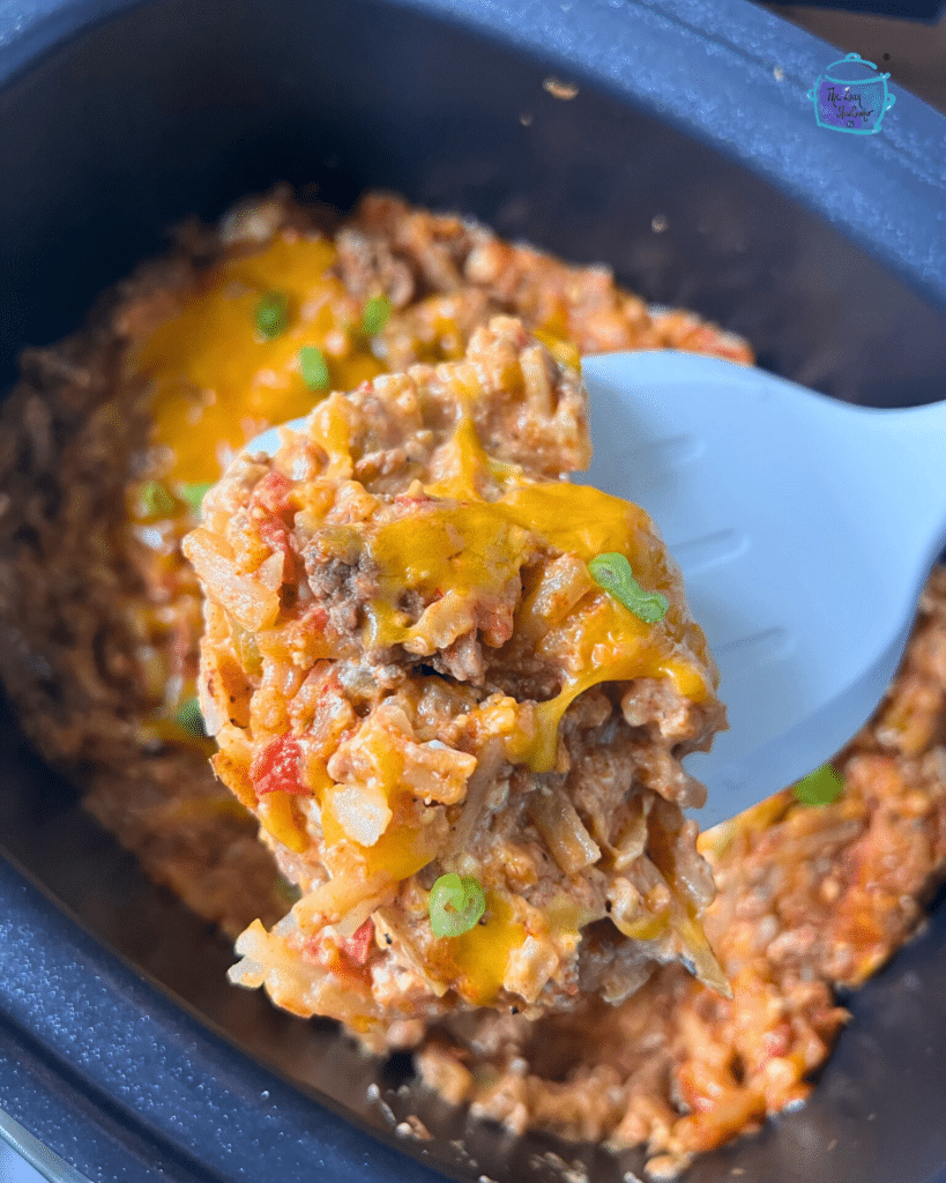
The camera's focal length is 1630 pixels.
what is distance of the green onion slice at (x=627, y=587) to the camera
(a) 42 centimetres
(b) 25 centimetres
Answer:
(b)
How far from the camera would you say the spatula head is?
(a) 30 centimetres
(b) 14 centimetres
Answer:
(a)
